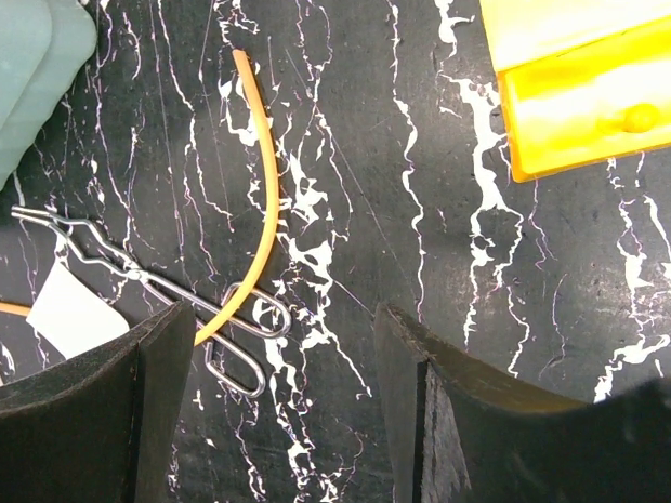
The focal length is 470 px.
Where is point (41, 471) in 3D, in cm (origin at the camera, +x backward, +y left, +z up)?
(-6.0, 4.0, -3.0)

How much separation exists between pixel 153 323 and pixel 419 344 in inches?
2.69

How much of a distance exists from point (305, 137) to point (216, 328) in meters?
0.135

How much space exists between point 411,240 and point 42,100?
0.260 metres

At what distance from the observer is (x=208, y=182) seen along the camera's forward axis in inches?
11.46

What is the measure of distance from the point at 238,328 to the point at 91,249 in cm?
13.6

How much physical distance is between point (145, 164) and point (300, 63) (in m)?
0.129

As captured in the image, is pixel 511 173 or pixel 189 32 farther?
pixel 189 32

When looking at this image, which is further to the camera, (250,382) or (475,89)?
(250,382)

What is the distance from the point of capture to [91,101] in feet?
1.028

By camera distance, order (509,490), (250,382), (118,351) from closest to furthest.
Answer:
(509,490), (118,351), (250,382)

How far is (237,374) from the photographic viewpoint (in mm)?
317

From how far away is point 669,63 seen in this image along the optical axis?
0.182 metres

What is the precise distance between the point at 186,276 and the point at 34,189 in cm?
15.7

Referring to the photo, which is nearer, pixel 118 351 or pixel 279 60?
pixel 118 351

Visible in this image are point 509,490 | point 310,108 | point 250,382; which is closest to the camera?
point 509,490

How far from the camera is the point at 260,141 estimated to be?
263mm

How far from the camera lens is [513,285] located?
0.237m

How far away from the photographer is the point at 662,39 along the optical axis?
0.176 meters

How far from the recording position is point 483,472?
0.063 meters

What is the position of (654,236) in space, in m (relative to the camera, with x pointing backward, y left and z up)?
(-0.210, -0.137, 0.006)

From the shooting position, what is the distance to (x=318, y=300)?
0.280 metres

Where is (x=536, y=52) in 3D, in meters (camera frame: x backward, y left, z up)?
(-0.132, -0.055, 0.055)
